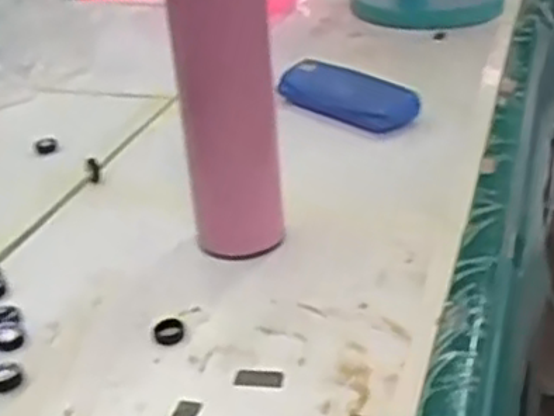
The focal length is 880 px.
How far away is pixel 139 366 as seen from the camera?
1.709 ft

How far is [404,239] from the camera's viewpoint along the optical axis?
634mm

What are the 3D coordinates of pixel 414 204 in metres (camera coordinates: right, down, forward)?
(0.108, -0.003, 0.682)

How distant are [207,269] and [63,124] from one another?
298 mm

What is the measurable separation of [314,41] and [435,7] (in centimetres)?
15.0

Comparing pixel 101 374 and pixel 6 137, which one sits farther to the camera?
pixel 6 137

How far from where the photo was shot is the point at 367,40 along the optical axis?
1.01m

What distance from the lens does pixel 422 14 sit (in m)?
1.04

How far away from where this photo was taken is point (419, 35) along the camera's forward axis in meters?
1.01

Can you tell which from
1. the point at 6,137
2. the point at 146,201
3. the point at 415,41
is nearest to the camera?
the point at 146,201

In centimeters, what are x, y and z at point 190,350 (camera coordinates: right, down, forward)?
(-5.1, 8.5, 52.9)

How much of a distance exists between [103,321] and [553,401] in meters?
1.03

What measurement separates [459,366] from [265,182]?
0.19 m

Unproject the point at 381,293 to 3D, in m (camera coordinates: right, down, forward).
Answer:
(0.069, 0.056, 0.569)

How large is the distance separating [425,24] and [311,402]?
656 mm

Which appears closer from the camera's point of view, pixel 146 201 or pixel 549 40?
pixel 146 201

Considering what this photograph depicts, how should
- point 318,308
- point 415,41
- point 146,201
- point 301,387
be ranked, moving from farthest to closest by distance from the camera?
1. point 415,41
2. point 146,201
3. point 318,308
4. point 301,387

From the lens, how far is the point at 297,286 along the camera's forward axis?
579 millimetres

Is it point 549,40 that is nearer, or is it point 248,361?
point 248,361

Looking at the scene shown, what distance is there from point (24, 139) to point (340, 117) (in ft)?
0.95

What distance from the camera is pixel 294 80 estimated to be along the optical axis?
2.780 ft

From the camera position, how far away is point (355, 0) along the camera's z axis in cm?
108.8

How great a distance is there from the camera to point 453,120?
2.702ft
